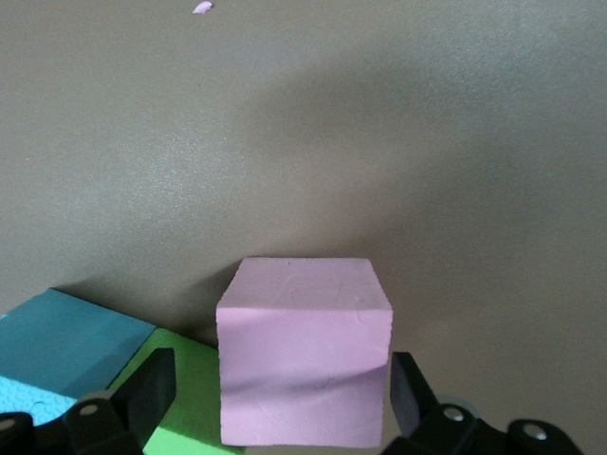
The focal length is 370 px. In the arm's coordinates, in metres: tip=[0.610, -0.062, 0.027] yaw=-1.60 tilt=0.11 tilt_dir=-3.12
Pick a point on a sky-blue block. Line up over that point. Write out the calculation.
Sky-blue block: at (58, 346)
Where the gripper would land: (283, 370)
Error right in the image: about -0.097 m
Error up in the image: about 0.016 m
Image right, in the arm's axes = (cos(yaw), sin(yaw)) = (cos(-1.60), sin(-1.60)) = (-0.029, -1.000)
Image up, in the arm's axes = (-sin(yaw), cos(yaw)) = (1.000, -0.029)
Move = error right * image right + error up * image up = -0.097 * (-0.029, -1.000) + 0.016 * (1.000, -0.029) = (0.019, 0.097) m
Goal = tip + move = (0.610, -0.062) + (0.019, 0.097) = (0.629, 0.035) m
Length of the move = sqrt(0.019^2 + 0.097^2) = 0.099 m
Lined up already (within 0.02 m)? 0.099 >= 0.02, so no
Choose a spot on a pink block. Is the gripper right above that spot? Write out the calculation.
Pink block: at (303, 364)
Where the gripper would land: (283, 370)
Error right in the image: about 0.009 m
Error up in the image: about 0.018 m
Image right, in the arm's axes = (cos(yaw), sin(yaw)) = (cos(-1.60), sin(-1.60)) = (-0.029, -1.000)
Image up, in the arm's axes = (-sin(yaw), cos(yaw)) = (1.000, -0.029)
Move = error right * image right + error up * image up = 0.009 * (-0.029, -1.000) + 0.018 * (1.000, -0.029) = (0.018, -0.010) m
Goal = tip + move = (0.610, -0.062) + (0.018, -0.010) = (0.628, -0.072) m
Length of the move = sqrt(0.018^2 + (-0.010)^2) = 0.021 m
Lined up (within 0.02 m)? 0.021 >= 0.02, so no
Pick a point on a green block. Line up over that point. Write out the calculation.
Green block: at (190, 407)
Where the gripper would land: (283, 370)
Error right in the image: about -0.040 m
Error up in the image: about -0.010 m
Image right, in the arm's axes = (cos(yaw), sin(yaw)) = (cos(-1.60), sin(-1.60)) = (-0.029, -1.000)
Image up, in the arm's axes = (-sin(yaw), cos(yaw)) = (1.000, -0.029)
Move = error right * image right + error up * image up = -0.040 * (-0.029, -1.000) + (-0.010) * (1.000, -0.029) = (-0.009, 0.040) m
Goal = tip + move = (0.610, -0.062) + (-0.009, 0.040) = (0.601, -0.022) m
Length of the move = sqrt((-0.009)^2 + 0.040^2) = 0.041 m
Lined up already (within 0.02 m)? 0.041 >= 0.02, so no
